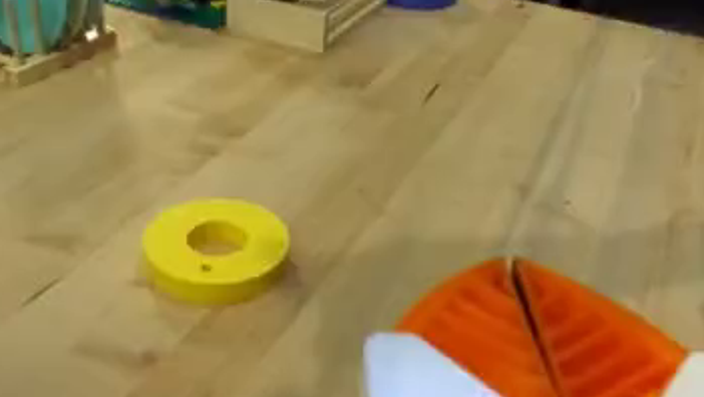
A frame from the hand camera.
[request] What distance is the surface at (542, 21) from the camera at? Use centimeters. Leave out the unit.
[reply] 87.6
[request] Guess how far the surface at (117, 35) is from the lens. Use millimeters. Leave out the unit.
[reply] 746
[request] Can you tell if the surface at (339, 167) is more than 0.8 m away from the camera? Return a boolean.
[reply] False
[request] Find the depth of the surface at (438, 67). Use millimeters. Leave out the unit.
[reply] 739
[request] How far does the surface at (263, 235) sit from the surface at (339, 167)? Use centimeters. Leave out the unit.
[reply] 12.6
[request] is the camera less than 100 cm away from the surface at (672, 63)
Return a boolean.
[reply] True
